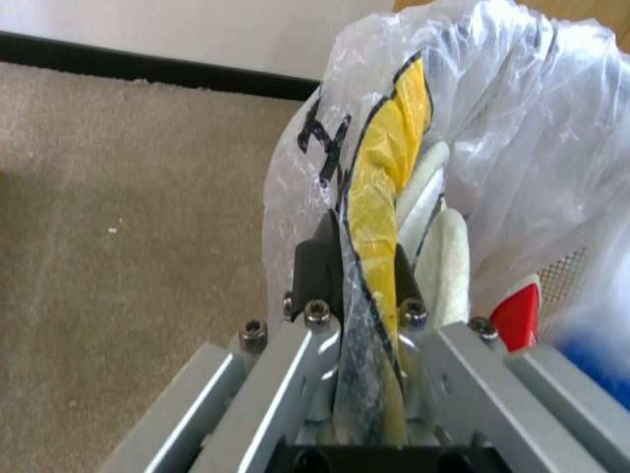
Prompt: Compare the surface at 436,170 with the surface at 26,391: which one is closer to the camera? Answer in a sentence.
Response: That would be the surface at 436,170.

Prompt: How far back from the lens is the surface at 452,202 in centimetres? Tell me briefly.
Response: 19.2 centimeters, roughly.

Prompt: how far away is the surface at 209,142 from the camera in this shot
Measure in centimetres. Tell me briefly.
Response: Approximately 72.9 centimeters.

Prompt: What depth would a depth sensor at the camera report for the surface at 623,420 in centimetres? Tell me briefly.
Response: 6.7 centimeters, roughly.

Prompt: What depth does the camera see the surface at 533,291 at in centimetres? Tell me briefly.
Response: Looks like 21.4 centimeters.

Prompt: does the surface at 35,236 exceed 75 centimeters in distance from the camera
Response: no

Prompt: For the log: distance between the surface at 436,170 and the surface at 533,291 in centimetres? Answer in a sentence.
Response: I'd say 11.3 centimeters.

